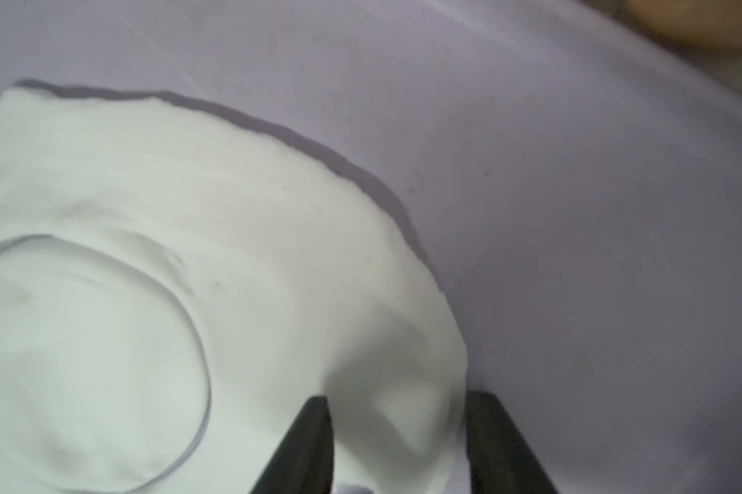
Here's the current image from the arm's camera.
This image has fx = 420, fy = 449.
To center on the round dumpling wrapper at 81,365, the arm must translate left.
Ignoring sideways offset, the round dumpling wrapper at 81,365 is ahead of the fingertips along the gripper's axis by 1.0 centimetres.
